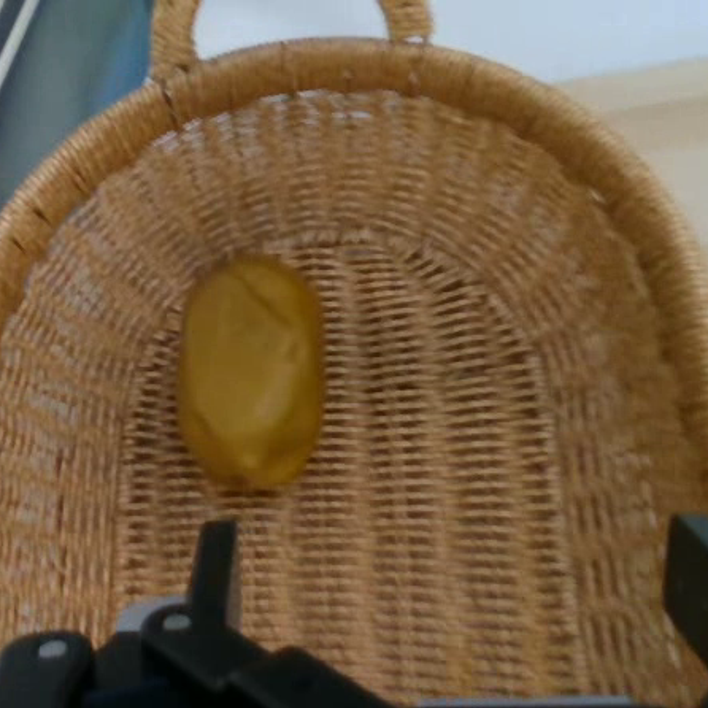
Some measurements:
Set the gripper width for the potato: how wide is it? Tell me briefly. Roughly 5.2 centimeters.
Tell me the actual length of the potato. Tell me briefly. About 8.8 centimeters.
